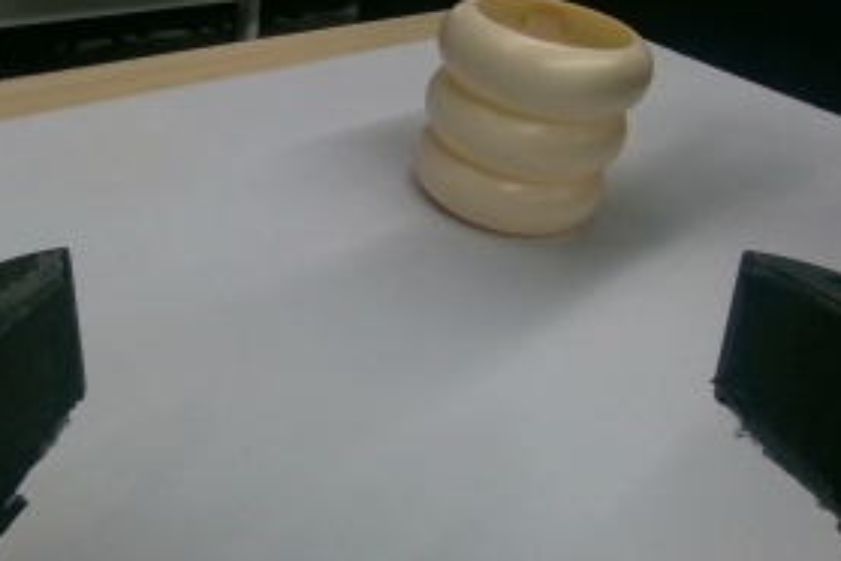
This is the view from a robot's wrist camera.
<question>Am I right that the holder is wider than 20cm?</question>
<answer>Nope</answer>
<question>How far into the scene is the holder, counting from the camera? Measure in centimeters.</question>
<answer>29.3cm</answer>
